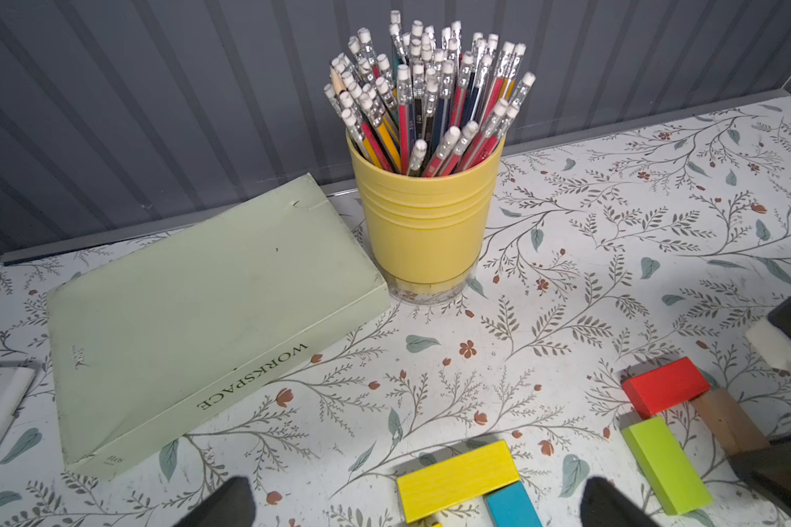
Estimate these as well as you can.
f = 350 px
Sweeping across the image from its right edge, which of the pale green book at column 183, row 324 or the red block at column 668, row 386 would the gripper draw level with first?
the red block
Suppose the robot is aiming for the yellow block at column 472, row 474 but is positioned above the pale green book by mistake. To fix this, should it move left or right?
right
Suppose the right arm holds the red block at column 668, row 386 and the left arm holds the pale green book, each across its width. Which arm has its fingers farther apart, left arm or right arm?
left arm
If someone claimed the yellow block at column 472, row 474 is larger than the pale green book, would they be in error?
yes
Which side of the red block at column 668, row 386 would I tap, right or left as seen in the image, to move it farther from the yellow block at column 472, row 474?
left
